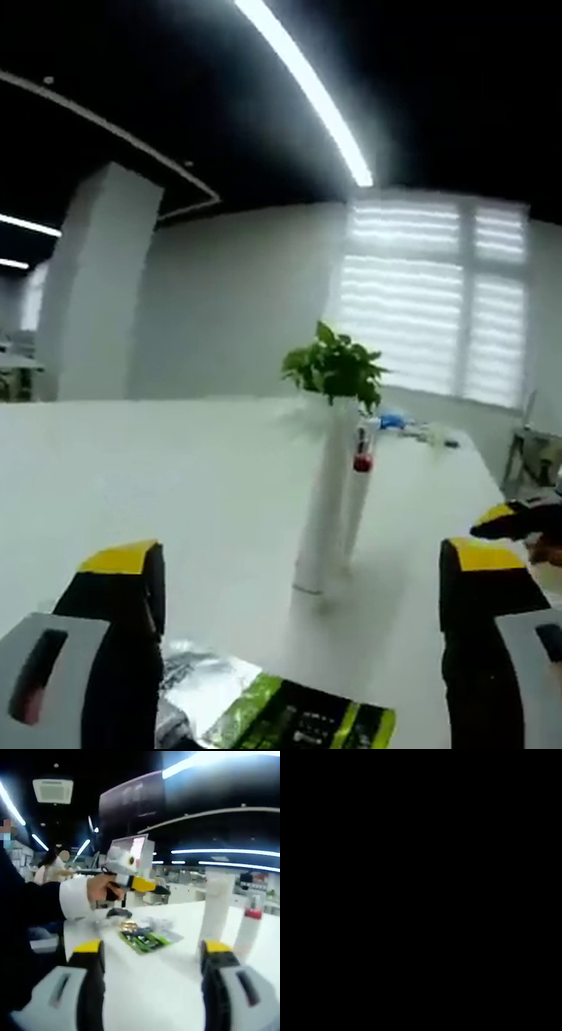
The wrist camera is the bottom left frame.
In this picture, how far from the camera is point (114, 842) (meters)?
roughly 0.901m
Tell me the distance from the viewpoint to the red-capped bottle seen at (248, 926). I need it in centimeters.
roughly 13.4cm
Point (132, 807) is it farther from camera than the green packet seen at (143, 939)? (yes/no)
yes
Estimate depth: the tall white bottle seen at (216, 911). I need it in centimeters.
roughly 19.2cm
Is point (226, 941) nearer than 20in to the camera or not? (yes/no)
yes
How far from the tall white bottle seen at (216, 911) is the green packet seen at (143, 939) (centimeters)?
roughly 19.4cm
